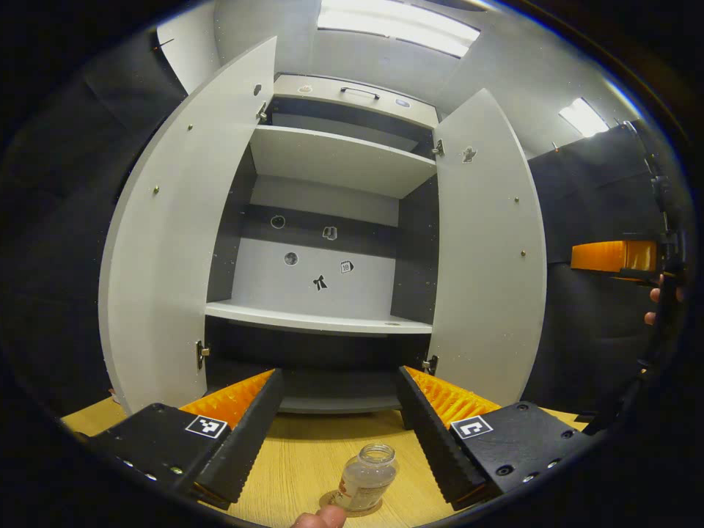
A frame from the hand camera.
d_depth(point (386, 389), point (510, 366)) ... 27 cm
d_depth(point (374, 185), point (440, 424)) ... 62 cm
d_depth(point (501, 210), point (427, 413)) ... 24 cm
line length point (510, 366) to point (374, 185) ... 64 cm
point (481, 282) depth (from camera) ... 36 cm
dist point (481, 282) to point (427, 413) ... 33 cm
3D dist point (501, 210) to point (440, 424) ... 37 cm
